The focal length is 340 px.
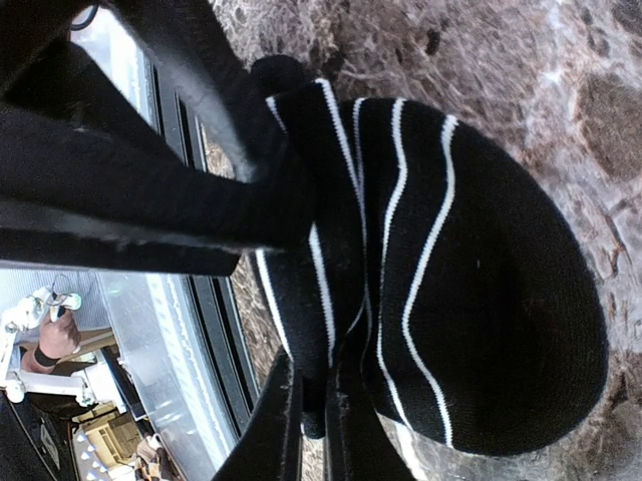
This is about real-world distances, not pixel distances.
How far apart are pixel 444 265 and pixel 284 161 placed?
0.119 feet

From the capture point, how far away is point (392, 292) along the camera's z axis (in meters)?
0.069

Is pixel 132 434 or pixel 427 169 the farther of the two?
pixel 132 434

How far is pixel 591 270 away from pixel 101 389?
96.5 centimetres

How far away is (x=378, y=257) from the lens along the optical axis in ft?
0.240

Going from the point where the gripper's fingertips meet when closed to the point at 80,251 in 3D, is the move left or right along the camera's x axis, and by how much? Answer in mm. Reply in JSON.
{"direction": "left", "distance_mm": 48}

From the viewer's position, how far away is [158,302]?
0.217 metres

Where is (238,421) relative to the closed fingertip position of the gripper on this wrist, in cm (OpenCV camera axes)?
(-4.3, 7.3, 9.5)

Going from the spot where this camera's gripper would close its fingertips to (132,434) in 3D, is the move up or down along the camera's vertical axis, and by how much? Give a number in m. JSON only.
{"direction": "down", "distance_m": 2.355}

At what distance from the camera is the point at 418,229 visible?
6.5cm

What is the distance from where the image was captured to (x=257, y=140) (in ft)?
0.193

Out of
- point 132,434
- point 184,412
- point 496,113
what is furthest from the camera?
point 132,434

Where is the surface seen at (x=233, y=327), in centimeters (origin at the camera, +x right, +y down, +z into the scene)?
(-3.4, 3.8, 14.6)

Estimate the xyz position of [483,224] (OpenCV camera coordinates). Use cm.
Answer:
(3.1, -0.3, 5.6)

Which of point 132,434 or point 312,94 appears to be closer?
point 312,94

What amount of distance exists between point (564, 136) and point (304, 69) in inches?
2.47

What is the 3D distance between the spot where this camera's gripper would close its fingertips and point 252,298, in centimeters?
5.2

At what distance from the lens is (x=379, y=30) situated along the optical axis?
0.063 meters

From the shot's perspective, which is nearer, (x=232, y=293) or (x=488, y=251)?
(x=488, y=251)

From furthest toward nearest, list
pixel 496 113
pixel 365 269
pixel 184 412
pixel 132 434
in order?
pixel 132 434
pixel 184 412
pixel 365 269
pixel 496 113

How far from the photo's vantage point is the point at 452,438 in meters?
0.066

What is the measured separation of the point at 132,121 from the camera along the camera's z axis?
7.0 cm

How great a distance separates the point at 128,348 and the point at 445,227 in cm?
47.4

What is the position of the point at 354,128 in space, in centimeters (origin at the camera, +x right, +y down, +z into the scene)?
(0.9, -2.4, 7.0)

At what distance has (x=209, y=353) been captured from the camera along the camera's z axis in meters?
0.182

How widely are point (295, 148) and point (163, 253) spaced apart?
3.7 centimetres

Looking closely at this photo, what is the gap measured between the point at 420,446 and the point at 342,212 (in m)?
0.068
